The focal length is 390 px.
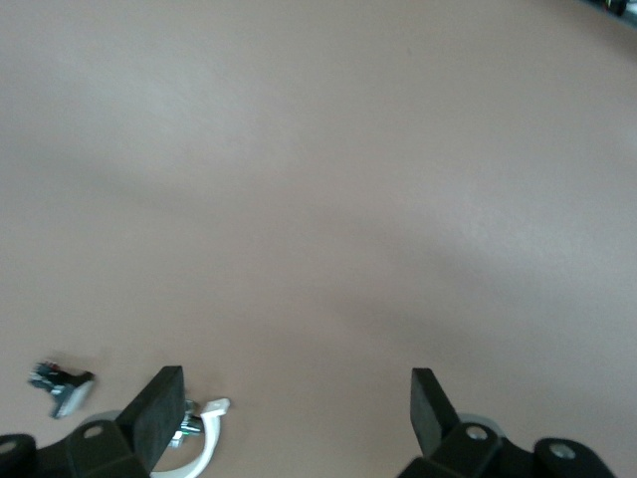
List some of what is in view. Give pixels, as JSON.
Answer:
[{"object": "white open ring", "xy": [199, 448]}]

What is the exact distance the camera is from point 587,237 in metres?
0.45

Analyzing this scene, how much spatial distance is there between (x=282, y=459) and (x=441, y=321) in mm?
272

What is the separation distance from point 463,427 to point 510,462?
0.044 ft

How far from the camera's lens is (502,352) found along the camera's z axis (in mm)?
477

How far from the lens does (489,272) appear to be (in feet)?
1.50

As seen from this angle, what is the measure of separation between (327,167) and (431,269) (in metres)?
0.17

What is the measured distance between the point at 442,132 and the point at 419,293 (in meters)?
0.19

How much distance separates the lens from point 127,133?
41.6cm

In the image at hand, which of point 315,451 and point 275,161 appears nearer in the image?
point 275,161

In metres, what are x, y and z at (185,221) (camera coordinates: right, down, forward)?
(-0.154, -0.025, 0.436)

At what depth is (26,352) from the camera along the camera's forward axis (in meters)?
0.46

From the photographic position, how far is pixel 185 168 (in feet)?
1.40

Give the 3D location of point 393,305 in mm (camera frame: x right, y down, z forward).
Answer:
(86, 74, 461)

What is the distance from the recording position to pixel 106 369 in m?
0.47

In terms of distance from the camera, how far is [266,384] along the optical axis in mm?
476

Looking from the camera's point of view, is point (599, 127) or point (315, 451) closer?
point (599, 127)

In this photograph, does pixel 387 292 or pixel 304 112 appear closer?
pixel 304 112
